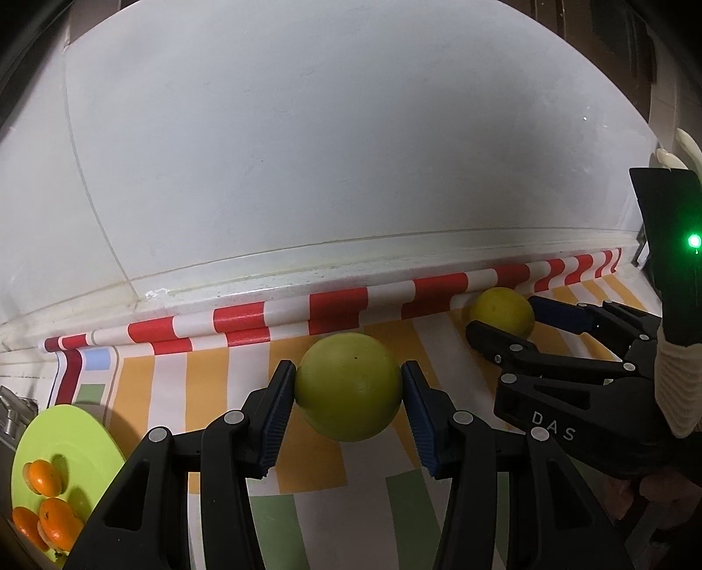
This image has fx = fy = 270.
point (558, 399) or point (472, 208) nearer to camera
Point (558, 399).
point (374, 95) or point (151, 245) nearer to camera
Point (374, 95).
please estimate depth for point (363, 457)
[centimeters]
13.4 centimetres.
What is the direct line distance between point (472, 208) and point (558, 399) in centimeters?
14.9 centimetres.
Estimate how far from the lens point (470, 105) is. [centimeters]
12.2 centimetres.
